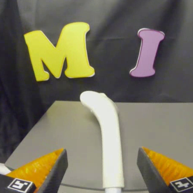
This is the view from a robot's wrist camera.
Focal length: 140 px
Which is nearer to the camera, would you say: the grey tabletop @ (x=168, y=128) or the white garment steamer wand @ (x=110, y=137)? the white garment steamer wand
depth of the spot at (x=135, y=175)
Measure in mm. 190 mm
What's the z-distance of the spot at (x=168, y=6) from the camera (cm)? 48.4 cm
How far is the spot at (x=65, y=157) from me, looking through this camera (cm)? 13.3 cm
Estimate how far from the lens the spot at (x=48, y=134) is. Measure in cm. 31.0 cm
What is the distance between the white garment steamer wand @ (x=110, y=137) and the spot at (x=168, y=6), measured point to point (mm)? 731 mm
